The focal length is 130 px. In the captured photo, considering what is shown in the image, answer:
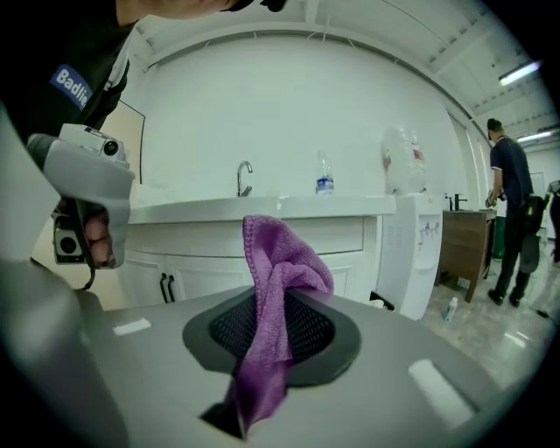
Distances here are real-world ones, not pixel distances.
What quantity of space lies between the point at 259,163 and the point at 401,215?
0.910m

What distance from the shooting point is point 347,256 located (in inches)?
12.87

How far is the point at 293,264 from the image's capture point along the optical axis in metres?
0.103

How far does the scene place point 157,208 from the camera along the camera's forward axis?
274 mm

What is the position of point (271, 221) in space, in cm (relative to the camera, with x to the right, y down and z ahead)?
(-0.6, 0.0, 10.0)

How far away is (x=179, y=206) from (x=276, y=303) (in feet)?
1.043

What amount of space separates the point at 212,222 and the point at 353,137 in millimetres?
989

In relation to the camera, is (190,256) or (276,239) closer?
(276,239)

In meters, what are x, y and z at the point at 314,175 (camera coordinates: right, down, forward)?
(0.214, -0.279, 0.768)

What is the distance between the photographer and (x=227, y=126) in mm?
749

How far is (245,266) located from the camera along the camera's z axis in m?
0.328

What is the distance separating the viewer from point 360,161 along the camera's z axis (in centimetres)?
76.1

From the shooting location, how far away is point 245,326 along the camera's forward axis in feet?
0.258

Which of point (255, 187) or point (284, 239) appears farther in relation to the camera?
point (255, 187)

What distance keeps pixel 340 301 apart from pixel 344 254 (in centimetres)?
29.1

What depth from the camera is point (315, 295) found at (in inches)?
3.30

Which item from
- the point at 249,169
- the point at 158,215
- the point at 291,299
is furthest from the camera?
the point at 249,169
